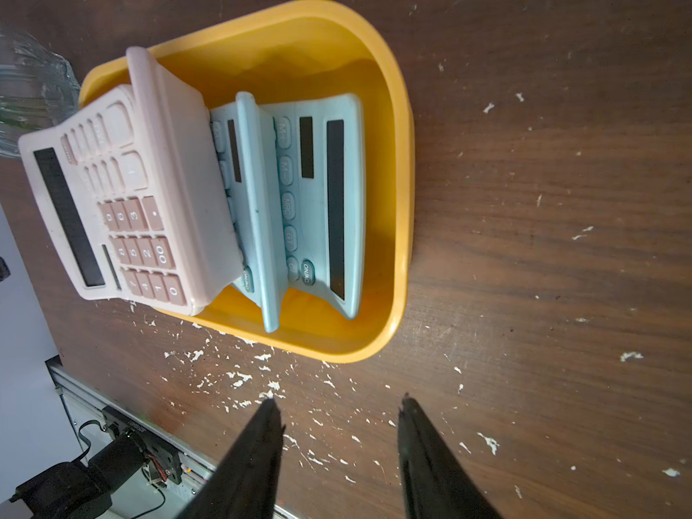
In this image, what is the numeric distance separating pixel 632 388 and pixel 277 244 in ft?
0.699

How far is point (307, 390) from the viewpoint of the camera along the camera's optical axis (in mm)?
282

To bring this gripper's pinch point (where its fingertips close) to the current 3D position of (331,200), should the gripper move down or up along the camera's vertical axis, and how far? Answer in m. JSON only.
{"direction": "up", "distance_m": 0.080}

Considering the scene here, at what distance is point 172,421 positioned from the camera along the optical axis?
1.406 ft

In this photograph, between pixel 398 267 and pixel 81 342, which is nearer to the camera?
pixel 398 267

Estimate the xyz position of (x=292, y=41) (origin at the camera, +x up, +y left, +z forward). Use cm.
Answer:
(9.6, 2.6, 13.4)

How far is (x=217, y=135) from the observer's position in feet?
0.552

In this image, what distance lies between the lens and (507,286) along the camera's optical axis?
17.9 centimetres

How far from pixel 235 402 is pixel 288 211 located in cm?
25.9

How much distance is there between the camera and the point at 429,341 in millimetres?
212

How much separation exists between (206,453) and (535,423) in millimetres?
422

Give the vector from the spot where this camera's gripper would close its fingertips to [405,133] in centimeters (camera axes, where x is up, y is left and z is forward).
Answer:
(9.4, -2.6, 1.7)

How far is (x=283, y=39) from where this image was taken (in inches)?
5.17

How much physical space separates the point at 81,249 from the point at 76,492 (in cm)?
41.9

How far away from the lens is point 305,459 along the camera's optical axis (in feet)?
1.047

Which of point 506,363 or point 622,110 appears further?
point 506,363

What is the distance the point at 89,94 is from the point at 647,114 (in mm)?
307

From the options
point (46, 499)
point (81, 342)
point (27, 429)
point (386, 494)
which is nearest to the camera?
point (386, 494)

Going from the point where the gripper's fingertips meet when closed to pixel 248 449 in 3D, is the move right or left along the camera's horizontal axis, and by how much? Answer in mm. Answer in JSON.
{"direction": "left", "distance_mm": 21}

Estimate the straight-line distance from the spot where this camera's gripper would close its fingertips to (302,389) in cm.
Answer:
20.5

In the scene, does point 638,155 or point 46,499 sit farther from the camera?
point 46,499

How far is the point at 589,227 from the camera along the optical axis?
6.05 inches

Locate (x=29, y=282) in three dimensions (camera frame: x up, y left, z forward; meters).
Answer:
(-0.043, 0.625, 0.549)

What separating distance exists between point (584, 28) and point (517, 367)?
171mm

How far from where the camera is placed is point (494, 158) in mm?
160

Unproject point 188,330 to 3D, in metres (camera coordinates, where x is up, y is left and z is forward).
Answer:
(-0.078, 0.186, 0.336)

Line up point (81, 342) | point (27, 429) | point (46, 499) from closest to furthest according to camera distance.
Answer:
point (46, 499) → point (81, 342) → point (27, 429)
